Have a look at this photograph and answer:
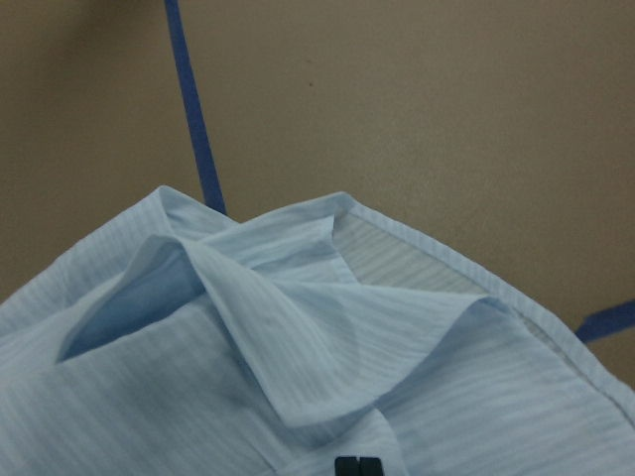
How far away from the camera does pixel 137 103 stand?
298 mm

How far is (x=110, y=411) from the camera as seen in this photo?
0.181 metres

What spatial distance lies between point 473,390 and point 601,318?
0.209 feet

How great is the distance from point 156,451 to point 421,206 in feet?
0.524

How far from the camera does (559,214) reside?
217 millimetres

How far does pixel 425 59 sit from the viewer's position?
28.1cm

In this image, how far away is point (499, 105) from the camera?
25.5 centimetres

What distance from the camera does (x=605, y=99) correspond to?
9.72 inches

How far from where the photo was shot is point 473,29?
11.38 inches

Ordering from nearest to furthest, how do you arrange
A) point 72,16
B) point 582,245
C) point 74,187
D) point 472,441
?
point 472,441
point 582,245
point 74,187
point 72,16

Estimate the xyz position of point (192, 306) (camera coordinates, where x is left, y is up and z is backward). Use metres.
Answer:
(0.053, -0.030, -0.195)

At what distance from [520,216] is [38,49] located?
14.09 inches

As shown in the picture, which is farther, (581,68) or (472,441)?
(581,68)

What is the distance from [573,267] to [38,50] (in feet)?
1.266

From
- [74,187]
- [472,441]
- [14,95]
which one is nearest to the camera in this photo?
[472,441]

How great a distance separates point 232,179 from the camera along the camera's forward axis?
0.839ft

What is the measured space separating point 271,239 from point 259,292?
37 millimetres

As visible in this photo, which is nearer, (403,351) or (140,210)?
(403,351)

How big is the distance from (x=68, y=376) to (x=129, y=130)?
0.160 metres

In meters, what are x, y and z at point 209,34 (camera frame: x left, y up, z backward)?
(0.077, 0.143, -0.323)

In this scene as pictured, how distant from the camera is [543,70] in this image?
0.864ft

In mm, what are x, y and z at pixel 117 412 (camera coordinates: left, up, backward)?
(79, -69, -181)
